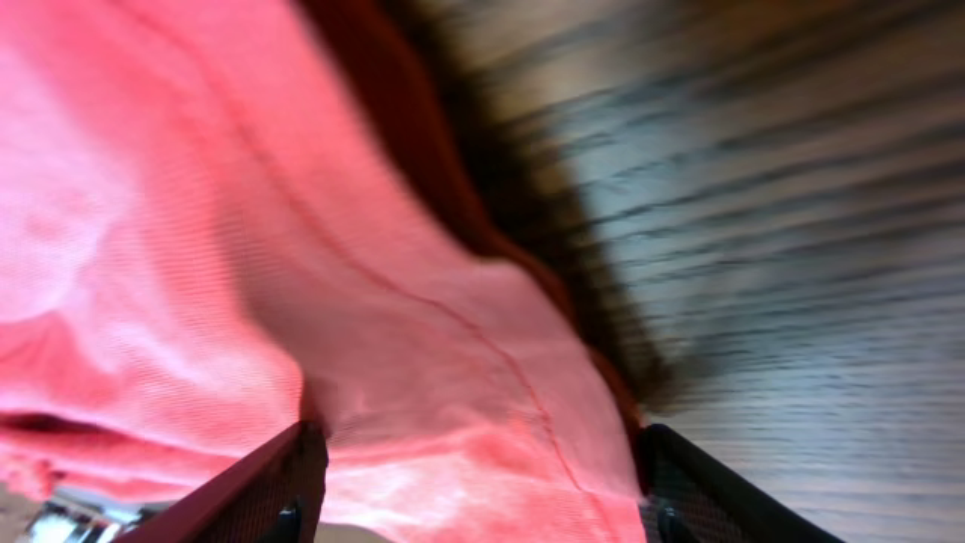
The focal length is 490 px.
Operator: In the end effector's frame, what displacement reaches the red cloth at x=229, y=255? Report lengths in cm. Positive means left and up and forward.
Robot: (4.1, 4.0, 0.2)
